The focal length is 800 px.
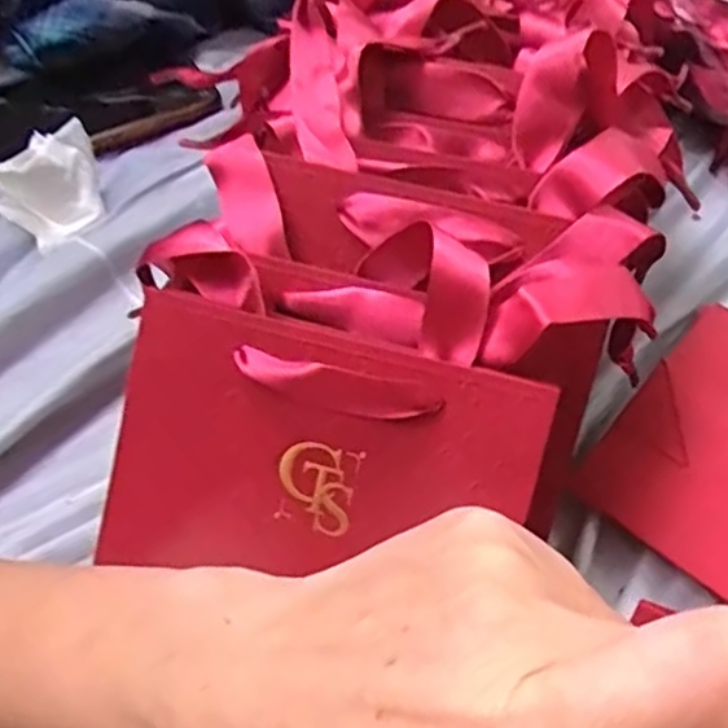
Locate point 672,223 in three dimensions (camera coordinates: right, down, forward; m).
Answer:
(0.173, -0.079, 0.444)

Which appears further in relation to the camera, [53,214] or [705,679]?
[53,214]

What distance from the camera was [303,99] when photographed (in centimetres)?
31.2

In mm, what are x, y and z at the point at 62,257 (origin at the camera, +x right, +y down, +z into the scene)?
(-144, -51, 395)

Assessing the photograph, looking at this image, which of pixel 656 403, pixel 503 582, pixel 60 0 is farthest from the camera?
pixel 60 0

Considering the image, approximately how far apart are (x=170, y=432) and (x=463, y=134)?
0.17 m

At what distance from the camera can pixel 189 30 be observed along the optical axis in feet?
1.66

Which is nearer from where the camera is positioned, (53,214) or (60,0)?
(53,214)

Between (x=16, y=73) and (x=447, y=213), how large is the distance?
0.31 metres

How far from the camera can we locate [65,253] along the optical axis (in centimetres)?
39.5

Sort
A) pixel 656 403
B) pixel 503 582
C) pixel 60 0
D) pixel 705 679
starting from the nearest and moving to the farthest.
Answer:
pixel 705 679, pixel 503 582, pixel 656 403, pixel 60 0

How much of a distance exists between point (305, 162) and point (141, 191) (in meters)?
0.16

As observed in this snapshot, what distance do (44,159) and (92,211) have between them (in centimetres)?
3.2

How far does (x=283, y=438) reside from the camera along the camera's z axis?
0.873ft

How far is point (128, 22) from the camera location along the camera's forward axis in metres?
0.48

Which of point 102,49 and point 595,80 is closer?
point 595,80

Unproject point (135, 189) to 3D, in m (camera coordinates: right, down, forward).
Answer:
(-0.119, -0.090, 0.426)

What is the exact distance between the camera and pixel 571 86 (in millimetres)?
297

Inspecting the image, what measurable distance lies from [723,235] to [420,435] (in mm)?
263

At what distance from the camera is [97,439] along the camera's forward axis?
340 mm

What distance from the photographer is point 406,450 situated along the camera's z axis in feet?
0.86

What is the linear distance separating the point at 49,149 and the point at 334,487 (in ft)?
0.78

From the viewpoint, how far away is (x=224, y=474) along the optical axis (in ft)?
0.90
